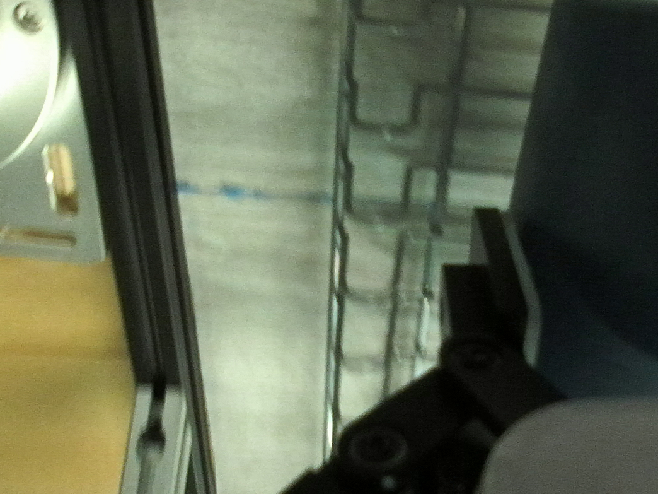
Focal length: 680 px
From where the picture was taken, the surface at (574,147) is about 5.0 inches away.
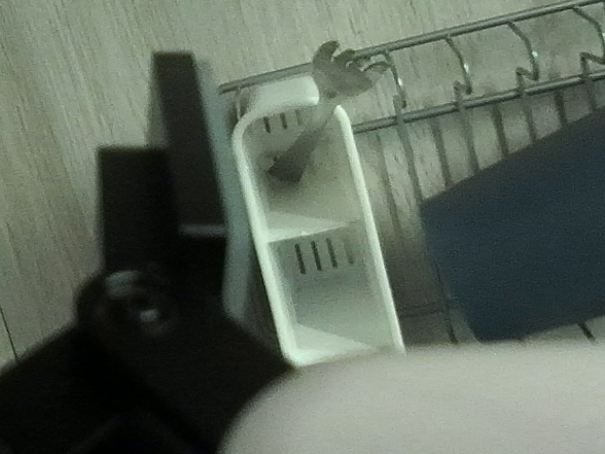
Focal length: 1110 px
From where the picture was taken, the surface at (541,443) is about 3.2 inches away.
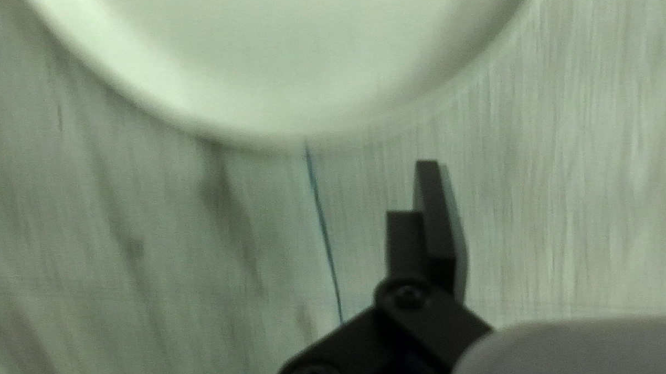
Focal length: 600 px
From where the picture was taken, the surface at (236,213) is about 13.0 inches away.
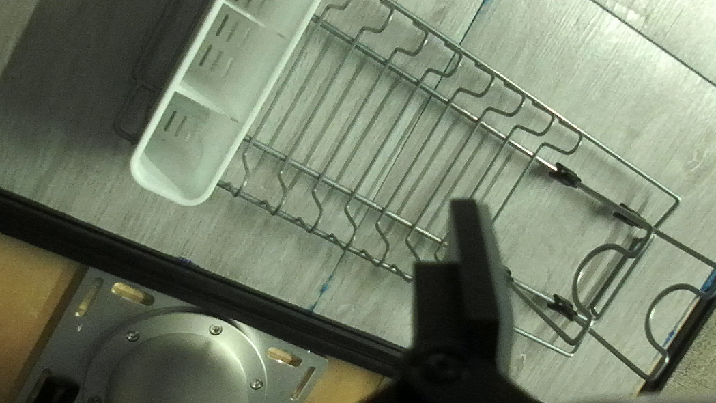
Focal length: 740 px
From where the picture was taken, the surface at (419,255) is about 21.6 inches away.
